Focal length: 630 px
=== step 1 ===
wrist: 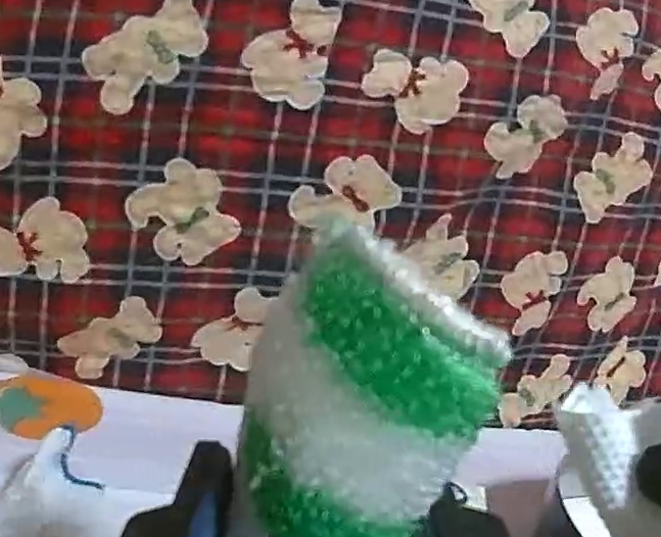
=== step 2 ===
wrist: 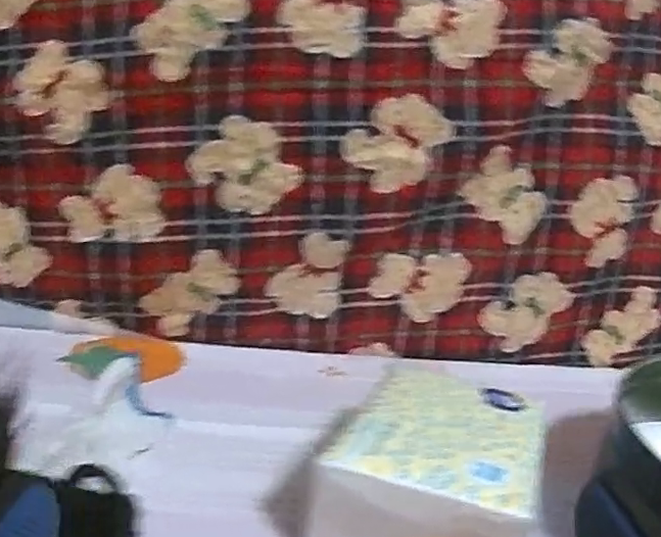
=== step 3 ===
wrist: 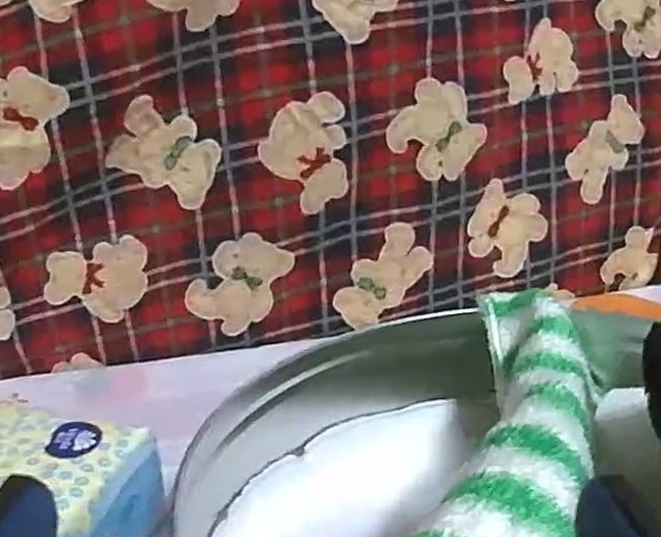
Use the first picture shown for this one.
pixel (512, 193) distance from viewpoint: 472 millimetres
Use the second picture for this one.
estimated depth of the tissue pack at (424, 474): 237 millimetres
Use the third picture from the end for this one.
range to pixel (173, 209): 408 millimetres
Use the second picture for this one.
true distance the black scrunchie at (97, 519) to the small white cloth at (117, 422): 129 millimetres
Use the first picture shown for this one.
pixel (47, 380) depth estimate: 432 millimetres
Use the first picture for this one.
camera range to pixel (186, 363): 460 millimetres
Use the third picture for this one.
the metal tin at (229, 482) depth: 240 millimetres
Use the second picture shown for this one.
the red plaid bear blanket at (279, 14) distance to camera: 411 millimetres
